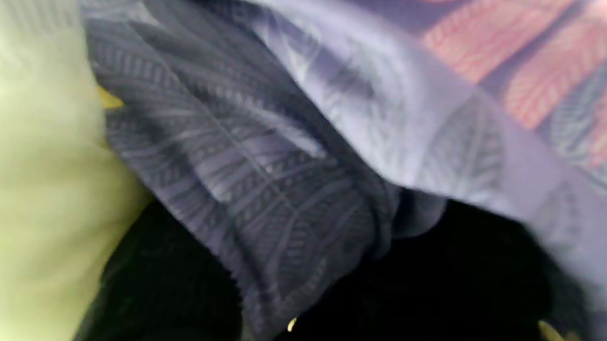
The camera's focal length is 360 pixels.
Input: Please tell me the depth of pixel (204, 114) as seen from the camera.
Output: 9.3 centimetres
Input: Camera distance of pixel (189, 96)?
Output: 9.3 centimetres
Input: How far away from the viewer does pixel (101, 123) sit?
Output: 9.4 centimetres
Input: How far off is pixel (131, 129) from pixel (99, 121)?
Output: 0.8 centimetres
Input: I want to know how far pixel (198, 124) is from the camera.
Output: 9.2 centimetres
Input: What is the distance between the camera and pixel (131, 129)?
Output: 9.3 centimetres
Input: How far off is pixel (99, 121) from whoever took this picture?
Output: 9.4 centimetres
